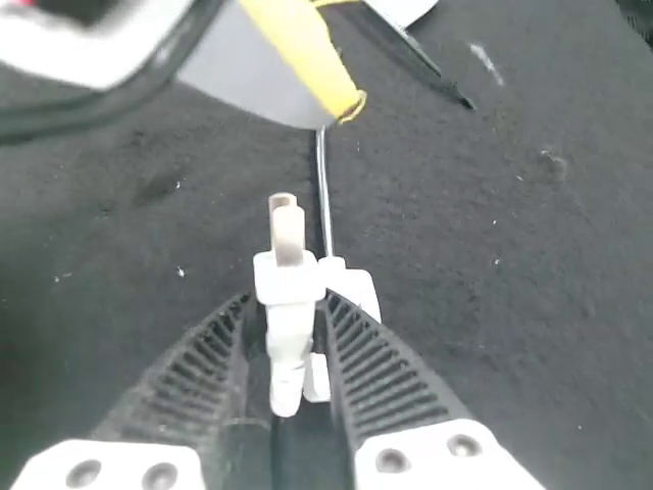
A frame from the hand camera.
> Depth to the white two-prong plug at [286, 275], please. Report lengths in cm. Just the number.
11.6
> how far away is the black table at [531, 255] from the camera in this shot
Report lengths in cm. Just the number.
25.0
> Next, the distance between the white two-prong plug at [286, 275] and point [442, 246]. Report lengths in cm. Just the number.
13.7
> camera to point [266, 15] distance pls
Report lengths in cm. Just the number.
6.6
